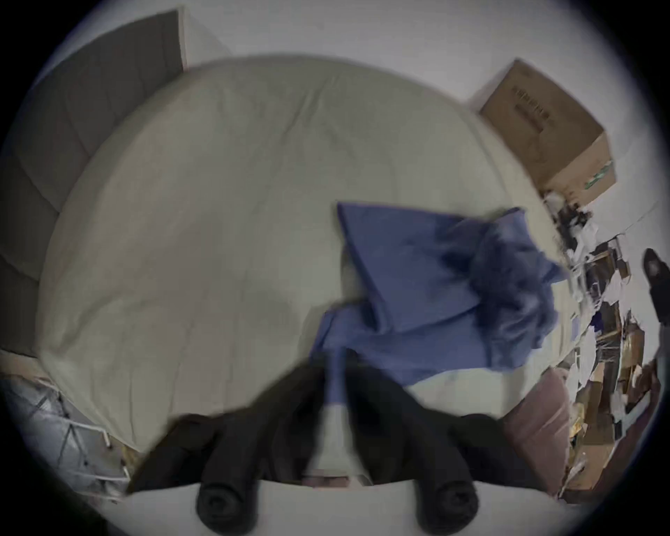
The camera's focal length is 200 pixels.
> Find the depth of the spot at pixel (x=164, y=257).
Approximately 6.1 inches
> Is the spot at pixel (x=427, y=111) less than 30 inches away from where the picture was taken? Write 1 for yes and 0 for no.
1
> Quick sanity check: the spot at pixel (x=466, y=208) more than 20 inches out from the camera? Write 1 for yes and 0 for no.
0
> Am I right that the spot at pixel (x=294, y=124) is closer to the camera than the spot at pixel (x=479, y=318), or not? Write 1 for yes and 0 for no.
0
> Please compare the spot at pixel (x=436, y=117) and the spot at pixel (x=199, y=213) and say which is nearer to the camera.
The spot at pixel (x=199, y=213)
